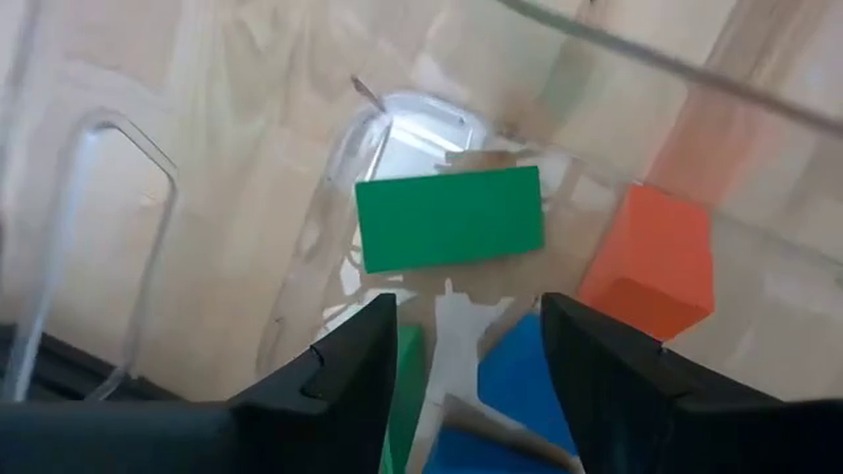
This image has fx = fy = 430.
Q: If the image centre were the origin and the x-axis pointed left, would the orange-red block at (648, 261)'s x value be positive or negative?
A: negative
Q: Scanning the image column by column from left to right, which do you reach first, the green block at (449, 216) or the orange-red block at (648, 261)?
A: the green block
